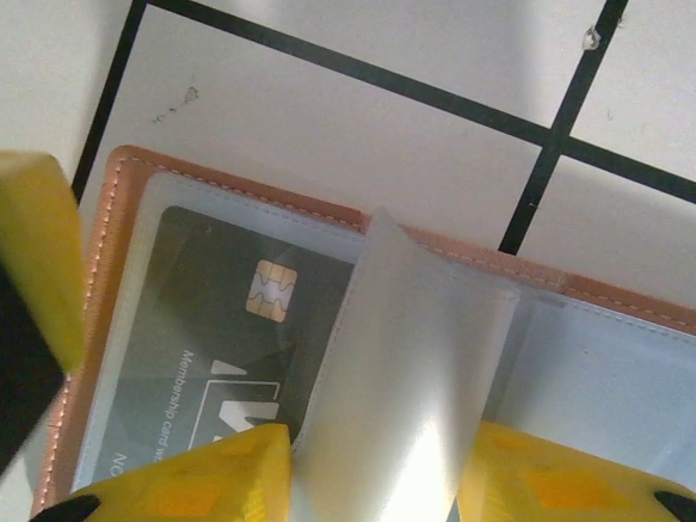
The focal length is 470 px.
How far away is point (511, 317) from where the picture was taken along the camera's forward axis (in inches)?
3.56

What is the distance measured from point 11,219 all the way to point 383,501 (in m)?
0.074

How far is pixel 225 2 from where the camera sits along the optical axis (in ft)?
0.356

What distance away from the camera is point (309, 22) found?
10.5 cm

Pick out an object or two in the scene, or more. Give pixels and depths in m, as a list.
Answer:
- translucent sleeve page [396,342]: 0.088 m
- card holder [647,378]: 0.093 m
- dark grey card [219,342]: 0.108 m

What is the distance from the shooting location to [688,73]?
9.1cm

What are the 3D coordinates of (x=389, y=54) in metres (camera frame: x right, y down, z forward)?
(0.009, -0.044, 0.102)

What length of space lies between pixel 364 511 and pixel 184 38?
109 mm

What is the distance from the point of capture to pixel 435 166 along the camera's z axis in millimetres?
100

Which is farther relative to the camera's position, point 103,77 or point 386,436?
point 103,77

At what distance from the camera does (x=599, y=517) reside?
0.183 feet

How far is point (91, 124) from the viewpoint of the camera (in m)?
0.116

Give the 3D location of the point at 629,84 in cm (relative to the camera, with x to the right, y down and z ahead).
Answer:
(5.6, -3.5, 9.3)

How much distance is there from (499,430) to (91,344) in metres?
0.094

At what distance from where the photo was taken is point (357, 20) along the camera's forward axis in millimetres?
103

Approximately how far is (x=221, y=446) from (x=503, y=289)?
0.192 ft

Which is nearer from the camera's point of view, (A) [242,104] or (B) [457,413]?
(B) [457,413]

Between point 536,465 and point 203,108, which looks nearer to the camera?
point 536,465
